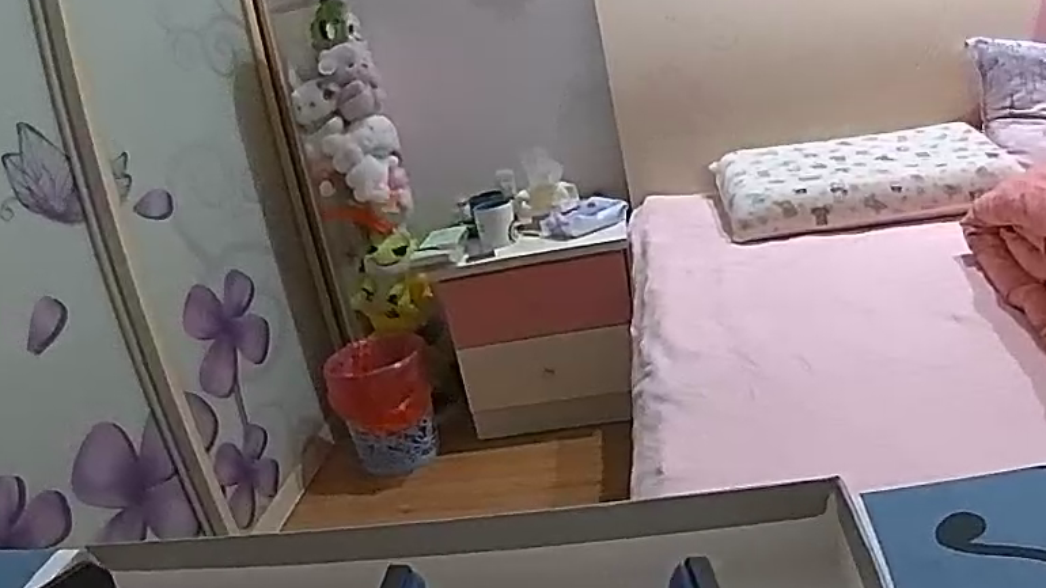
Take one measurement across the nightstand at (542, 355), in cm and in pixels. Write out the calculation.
Actual span ≈ 47.1 cm
Endpoints: (525, 238), (553, 428)
Span in the image = √((553 − 525)² + (428 − 238)²) = 192 px
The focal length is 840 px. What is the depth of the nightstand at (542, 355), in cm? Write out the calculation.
Distance = focal length × actual span / span in the image = 840 × 47.1 / 192 = 206.1 cm
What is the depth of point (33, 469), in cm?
117.7
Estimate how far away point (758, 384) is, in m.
1.124
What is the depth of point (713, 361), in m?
1.210
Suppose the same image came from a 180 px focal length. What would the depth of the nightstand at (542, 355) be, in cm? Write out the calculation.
Distance = focal length × actual span / span in the image = 180 × 47.1 / 192 = 44.2 cm
